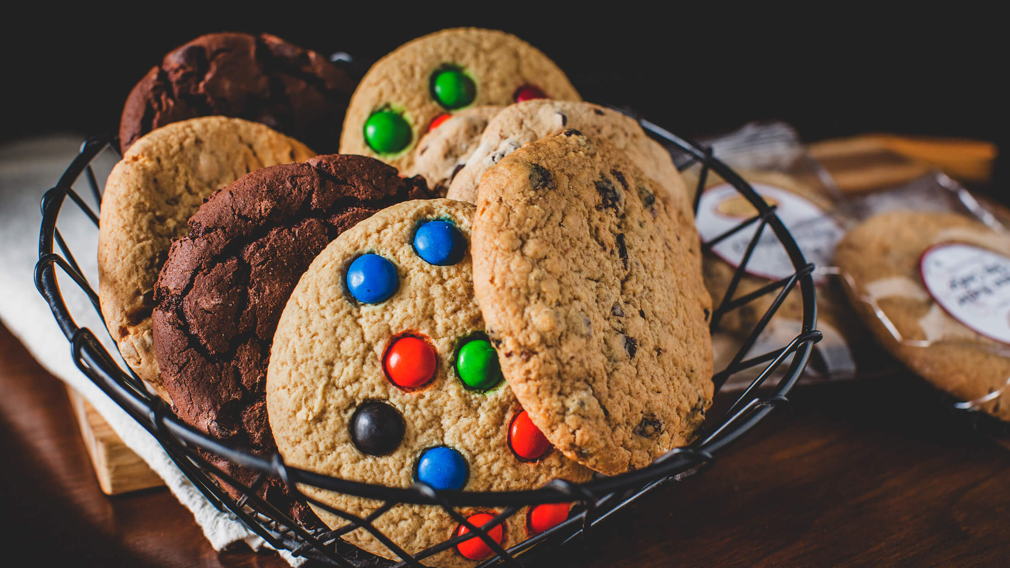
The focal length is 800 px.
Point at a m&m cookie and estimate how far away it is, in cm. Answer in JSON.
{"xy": [443, 89], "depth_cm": 22.7}
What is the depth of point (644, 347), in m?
0.173
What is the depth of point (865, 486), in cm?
21.1
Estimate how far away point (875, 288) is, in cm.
25.2
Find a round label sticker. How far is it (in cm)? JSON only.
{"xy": [768, 246], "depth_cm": 27.5}
